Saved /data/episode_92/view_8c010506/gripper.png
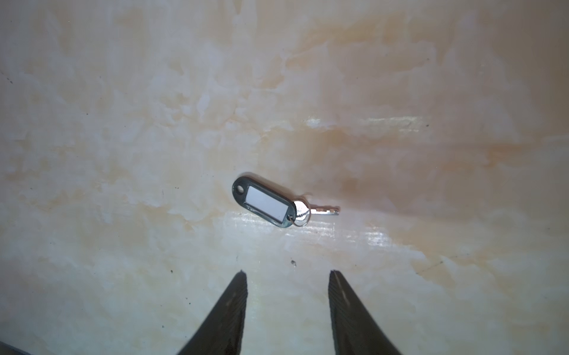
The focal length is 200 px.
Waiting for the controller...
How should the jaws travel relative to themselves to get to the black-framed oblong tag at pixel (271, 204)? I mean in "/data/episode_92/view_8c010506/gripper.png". 0.9 cm left, 0.6 cm up and 5.0 cm forward
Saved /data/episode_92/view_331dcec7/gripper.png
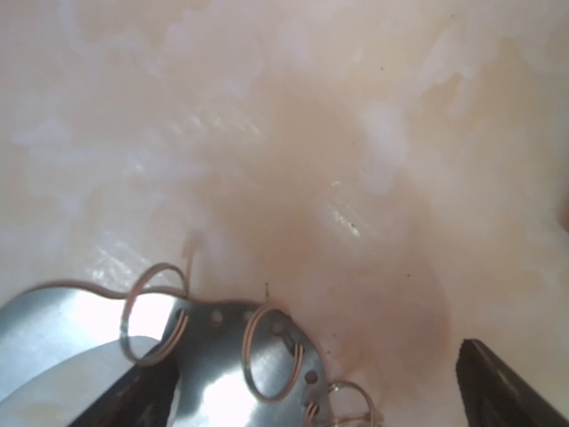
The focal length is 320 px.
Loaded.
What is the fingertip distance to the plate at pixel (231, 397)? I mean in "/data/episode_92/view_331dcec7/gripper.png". 3.2 cm
